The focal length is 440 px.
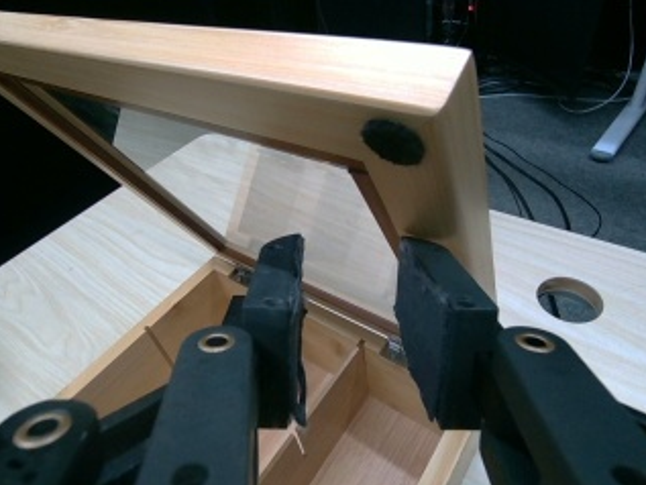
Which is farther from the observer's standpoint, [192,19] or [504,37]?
[504,37]

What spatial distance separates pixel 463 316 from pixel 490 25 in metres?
2.06

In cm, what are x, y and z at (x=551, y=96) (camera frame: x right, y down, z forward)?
(90.6, -58.0, 177.1)

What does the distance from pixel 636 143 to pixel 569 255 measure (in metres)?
1.39

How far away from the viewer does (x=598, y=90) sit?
5.777 feet

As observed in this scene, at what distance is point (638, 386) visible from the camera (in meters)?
0.31

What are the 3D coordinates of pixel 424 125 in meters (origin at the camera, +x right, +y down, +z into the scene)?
(0.015, -0.017, 0.065)

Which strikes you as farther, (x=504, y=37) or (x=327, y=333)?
(x=504, y=37)

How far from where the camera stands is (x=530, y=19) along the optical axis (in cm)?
161.8

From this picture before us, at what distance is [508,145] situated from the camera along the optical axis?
5.153 ft

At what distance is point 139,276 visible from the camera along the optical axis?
46.6 cm

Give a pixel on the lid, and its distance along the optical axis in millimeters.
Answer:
[237, 80], 80 millimeters

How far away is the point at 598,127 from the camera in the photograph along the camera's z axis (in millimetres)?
1570

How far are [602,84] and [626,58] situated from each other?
0.14 metres

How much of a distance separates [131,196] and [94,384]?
13.68 inches

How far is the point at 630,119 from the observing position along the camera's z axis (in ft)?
4.92

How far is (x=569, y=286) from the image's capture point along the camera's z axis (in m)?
0.39

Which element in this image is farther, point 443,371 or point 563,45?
point 563,45
